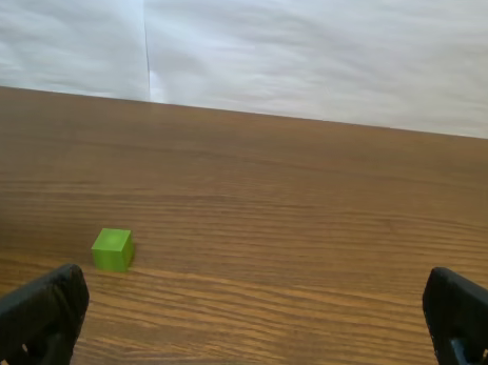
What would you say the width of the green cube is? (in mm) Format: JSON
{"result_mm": 35}
